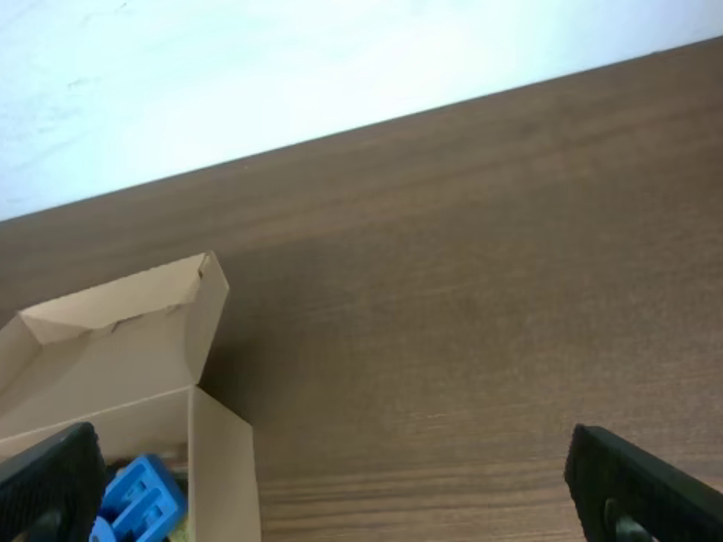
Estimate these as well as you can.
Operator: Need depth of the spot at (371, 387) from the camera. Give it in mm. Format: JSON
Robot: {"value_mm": 399}
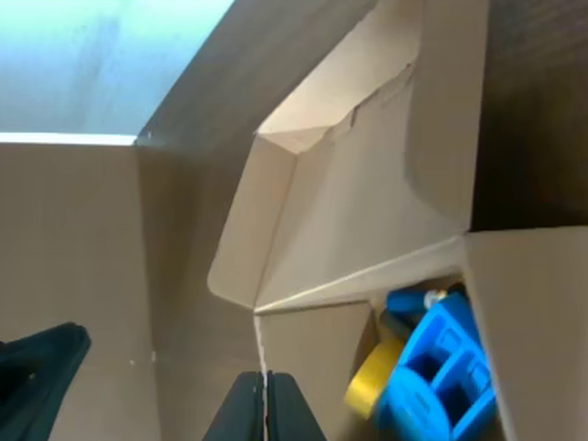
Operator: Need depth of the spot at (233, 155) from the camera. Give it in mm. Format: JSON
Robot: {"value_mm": 618}
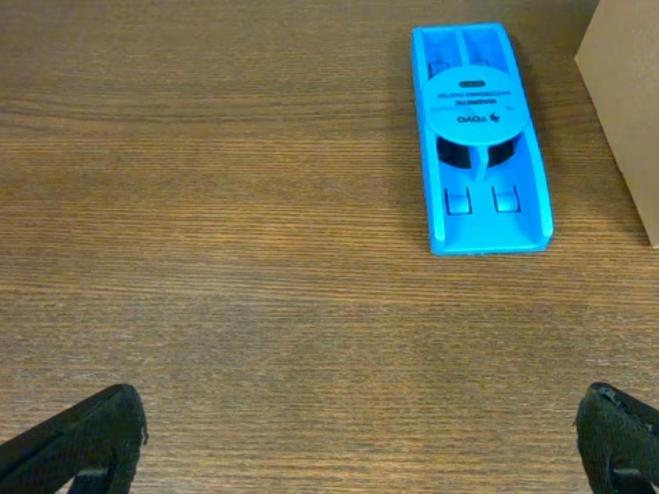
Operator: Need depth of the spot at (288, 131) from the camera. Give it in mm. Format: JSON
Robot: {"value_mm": 249}
